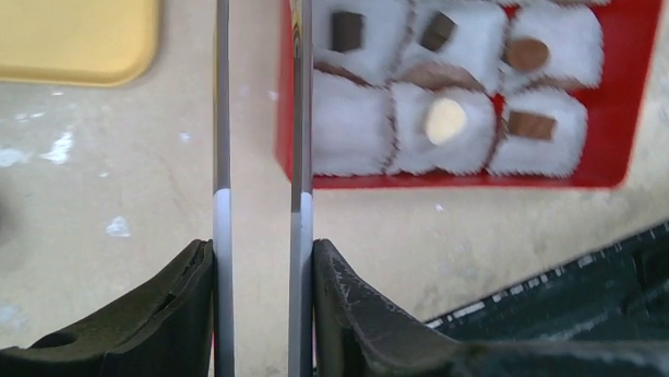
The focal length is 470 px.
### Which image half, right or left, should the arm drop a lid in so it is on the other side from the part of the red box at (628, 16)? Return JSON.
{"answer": "left"}

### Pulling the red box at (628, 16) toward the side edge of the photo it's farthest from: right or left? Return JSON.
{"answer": "left"}

